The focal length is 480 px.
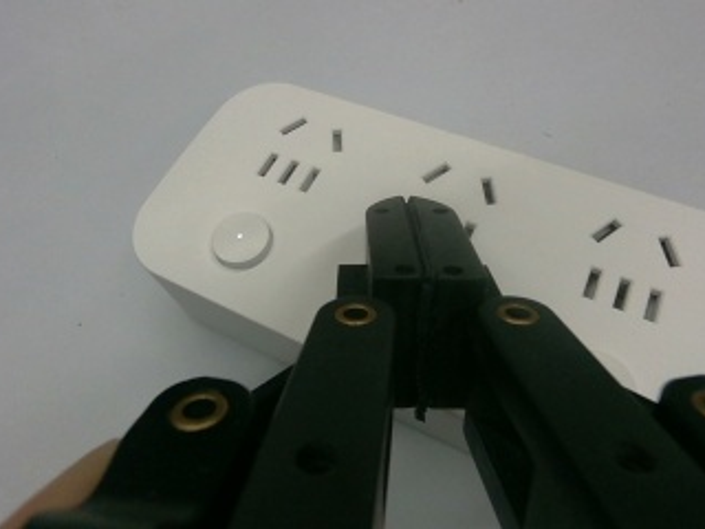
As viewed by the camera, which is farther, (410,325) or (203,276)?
(203,276)

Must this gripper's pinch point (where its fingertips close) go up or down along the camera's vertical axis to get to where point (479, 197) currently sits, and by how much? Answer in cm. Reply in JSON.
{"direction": "up", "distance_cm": 1.9}

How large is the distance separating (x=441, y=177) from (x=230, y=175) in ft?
0.187

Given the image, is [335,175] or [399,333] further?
[335,175]

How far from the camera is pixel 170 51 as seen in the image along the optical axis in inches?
8.17

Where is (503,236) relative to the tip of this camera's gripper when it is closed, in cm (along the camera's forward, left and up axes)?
(0.2, -2.2, 0.9)

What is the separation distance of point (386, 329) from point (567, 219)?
65mm

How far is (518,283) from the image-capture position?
10.7 centimetres

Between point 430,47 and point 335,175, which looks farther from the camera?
point 430,47

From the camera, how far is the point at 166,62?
0.205m

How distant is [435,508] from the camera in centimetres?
11.4

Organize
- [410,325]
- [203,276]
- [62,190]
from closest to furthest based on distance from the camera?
[410,325], [203,276], [62,190]

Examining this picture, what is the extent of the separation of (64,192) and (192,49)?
0.081 metres

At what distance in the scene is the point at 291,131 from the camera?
0.137 metres

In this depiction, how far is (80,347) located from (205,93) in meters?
0.106

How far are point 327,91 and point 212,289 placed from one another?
10.3 centimetres

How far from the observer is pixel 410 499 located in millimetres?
115

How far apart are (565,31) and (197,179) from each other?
0.154 meters

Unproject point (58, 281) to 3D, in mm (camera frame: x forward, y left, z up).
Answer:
(158, 95, -5)

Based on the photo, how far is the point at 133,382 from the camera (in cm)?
13.9

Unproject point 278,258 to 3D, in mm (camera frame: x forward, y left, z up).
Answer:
(118, 18, 1)

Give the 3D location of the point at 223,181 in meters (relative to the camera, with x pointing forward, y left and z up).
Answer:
(0.131, 0.035, 0.022)

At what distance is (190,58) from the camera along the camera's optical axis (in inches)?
8.02

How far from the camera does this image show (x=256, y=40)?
20.4cm

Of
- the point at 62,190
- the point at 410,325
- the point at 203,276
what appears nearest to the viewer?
the point at 410,325

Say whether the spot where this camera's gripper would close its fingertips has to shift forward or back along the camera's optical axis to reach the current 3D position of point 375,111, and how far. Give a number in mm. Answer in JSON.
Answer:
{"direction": "forward", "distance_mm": 26}

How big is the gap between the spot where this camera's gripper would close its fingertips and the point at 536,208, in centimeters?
3.5
